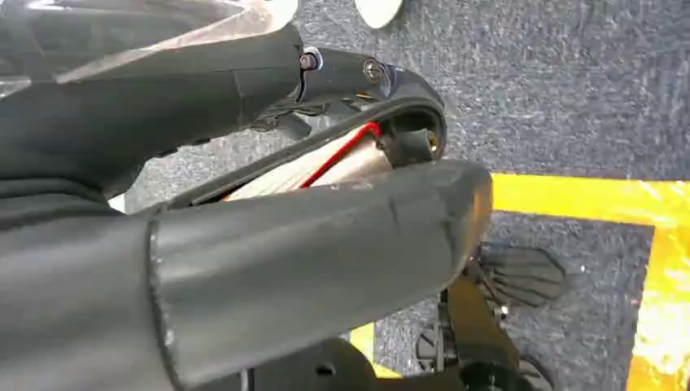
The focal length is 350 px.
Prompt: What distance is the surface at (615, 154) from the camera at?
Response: 491 millimetres.

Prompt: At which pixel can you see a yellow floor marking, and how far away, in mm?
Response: (586, 199), 517 millimetres

